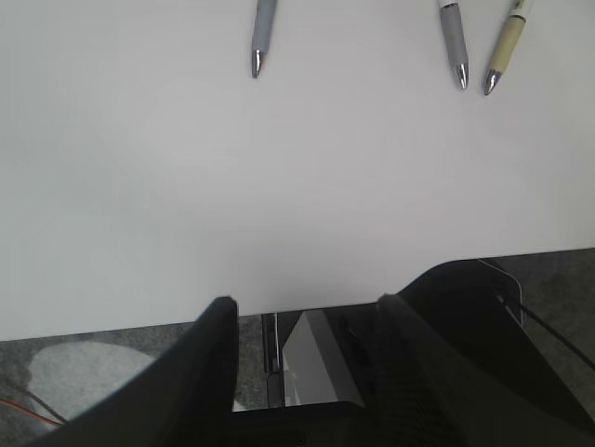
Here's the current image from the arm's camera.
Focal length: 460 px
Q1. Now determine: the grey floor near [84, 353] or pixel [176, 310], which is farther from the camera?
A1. the grey floor near [84, 353]

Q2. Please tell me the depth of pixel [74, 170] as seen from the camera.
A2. 29.3 cm

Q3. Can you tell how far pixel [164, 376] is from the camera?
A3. 8.0 cm

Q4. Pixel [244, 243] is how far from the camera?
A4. 30.7 cm

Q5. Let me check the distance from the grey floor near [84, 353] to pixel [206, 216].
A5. 94.4 cm

